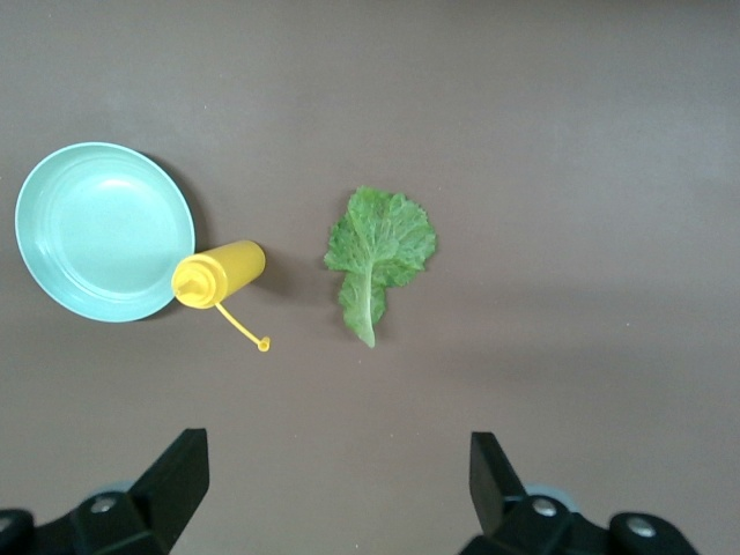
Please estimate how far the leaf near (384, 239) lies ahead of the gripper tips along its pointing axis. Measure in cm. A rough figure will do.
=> 34 cm
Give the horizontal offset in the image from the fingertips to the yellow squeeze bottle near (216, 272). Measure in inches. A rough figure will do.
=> Left by 5 in
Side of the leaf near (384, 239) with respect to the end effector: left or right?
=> Right
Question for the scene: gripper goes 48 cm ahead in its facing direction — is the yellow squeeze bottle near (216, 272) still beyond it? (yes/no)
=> No
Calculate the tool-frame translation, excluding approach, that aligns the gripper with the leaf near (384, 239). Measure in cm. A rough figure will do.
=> Right by 3 cm, up by 6 cm
